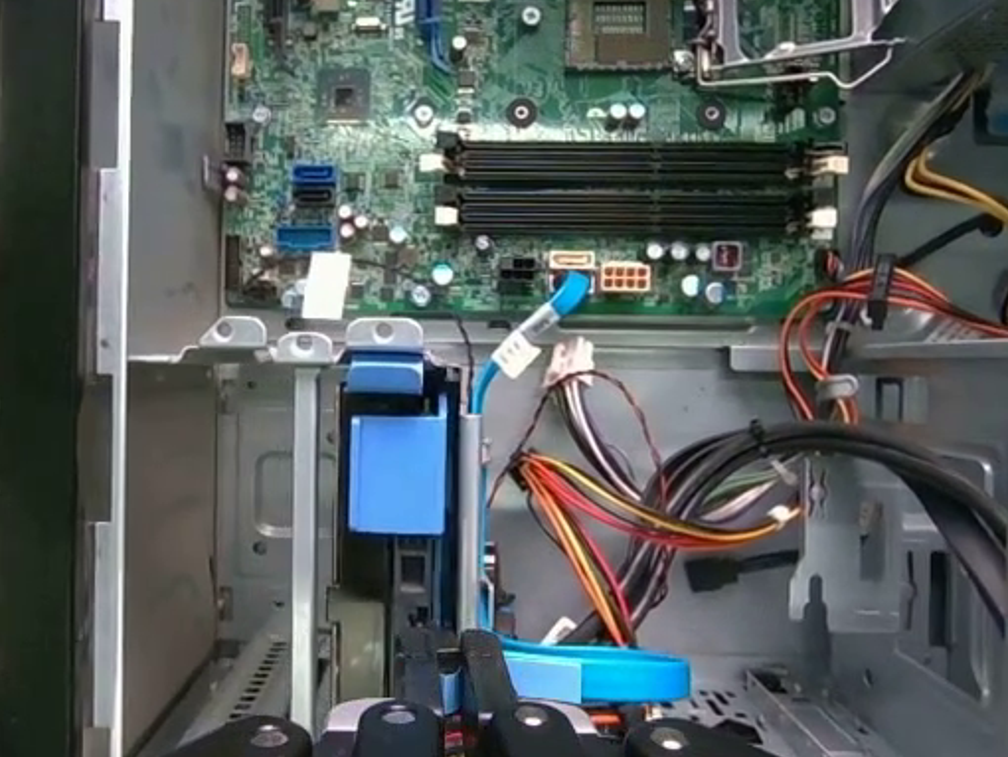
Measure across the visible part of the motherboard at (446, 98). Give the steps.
Physical size ≈ 24.8 cm
Edges: (228, 98), (840, 98)
Size in pixels = 840 − 228 = 612 px
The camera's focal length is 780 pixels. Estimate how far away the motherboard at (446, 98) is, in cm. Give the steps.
Depth = focal length × physical size / size in pixels = 780 × 24.8 / 612 = 31.6 cm
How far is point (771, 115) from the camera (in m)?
0.313
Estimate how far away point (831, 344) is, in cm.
29.7
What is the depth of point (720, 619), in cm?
32.8
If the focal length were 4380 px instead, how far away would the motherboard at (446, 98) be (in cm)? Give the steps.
Depth = focal length × physical size / size in pixels = 4380 × 24.8 / 612 = 177.5 cm
